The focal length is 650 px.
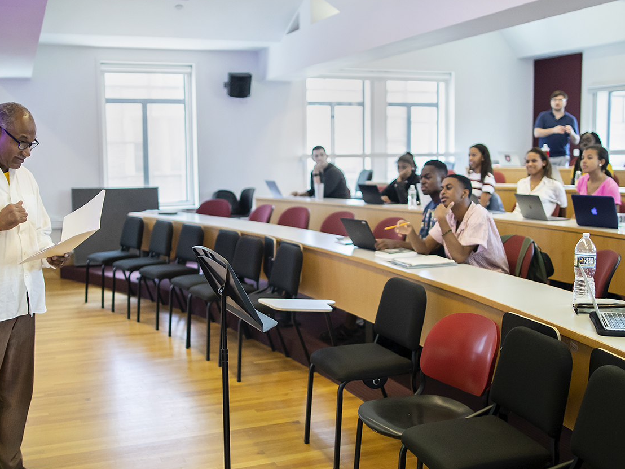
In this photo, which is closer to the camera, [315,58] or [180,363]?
[180,363]

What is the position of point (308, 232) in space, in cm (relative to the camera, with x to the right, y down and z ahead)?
(-4, -2, 557)

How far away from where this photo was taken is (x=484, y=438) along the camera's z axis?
2.25 metres

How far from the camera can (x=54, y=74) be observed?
29.6 ft

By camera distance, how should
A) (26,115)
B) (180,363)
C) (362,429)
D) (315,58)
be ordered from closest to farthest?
1. (26,115)
2. (362,429)
3. (180,363)
4. (315,58)

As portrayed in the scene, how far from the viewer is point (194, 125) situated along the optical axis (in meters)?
9.78

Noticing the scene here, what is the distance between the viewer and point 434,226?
4169 mm

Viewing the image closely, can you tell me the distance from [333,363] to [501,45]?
9.90 meters

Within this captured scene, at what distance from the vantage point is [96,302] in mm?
7065

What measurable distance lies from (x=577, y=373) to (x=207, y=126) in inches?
320

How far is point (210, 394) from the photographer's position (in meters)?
4.11

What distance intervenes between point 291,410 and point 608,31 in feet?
27.7

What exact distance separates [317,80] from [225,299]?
865 centimetres

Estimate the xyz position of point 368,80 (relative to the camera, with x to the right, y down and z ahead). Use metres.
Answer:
(0.93, -2.58, 10.94)

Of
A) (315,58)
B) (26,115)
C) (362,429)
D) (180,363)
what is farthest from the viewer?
(315,58)

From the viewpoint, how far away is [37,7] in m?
5.04

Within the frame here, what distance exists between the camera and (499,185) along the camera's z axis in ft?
25.4

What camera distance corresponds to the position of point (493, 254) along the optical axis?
3.94 m

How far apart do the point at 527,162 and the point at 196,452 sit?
12.9ft

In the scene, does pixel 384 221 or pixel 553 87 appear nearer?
pixel 384 221

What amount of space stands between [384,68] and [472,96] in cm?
174

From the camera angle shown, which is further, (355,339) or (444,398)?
(355,339)

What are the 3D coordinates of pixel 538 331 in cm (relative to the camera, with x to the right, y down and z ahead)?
(82, 35, 238)
